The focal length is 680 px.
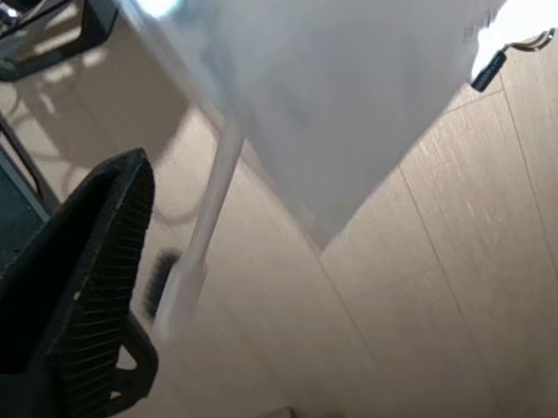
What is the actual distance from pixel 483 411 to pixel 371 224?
2.074 ft

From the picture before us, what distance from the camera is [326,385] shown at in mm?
1525

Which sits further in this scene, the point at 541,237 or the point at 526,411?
the point at 526,411

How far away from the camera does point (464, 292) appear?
1377mm

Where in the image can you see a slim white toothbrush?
(200, 235)

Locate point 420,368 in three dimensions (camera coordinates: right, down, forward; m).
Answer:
(0.315, 0.353, 1.504)

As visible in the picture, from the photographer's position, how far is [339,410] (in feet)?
5.164

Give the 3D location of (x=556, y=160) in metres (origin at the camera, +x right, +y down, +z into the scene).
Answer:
(0.496, -0.088, 1.200)

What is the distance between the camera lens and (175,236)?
1211mm

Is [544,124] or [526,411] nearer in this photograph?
[544,124]

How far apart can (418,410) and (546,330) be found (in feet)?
1.162

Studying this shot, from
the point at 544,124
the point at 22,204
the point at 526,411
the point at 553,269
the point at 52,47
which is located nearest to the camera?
the point at 22,204

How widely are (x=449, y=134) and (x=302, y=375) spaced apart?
641 mm

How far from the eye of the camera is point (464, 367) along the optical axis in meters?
1.503

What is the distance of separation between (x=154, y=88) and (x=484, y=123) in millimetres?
550

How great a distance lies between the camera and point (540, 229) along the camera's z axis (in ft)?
4.225

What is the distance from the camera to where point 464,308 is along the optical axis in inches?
55.14

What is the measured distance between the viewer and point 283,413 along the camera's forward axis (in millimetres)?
1553
